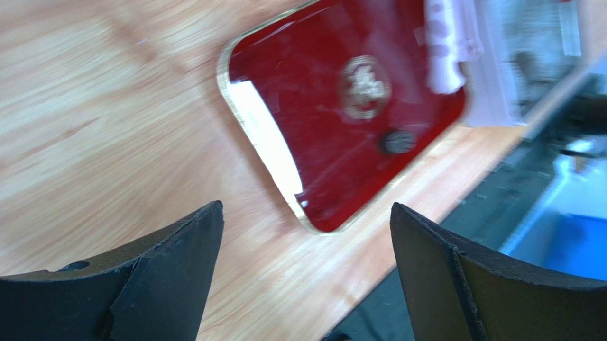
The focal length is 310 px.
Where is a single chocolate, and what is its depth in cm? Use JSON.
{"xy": [397, 140], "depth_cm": 29.0}
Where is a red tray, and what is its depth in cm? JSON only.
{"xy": [299, 128], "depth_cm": 25.0}
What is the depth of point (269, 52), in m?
0.231
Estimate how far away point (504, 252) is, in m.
0.429
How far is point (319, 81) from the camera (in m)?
0.255
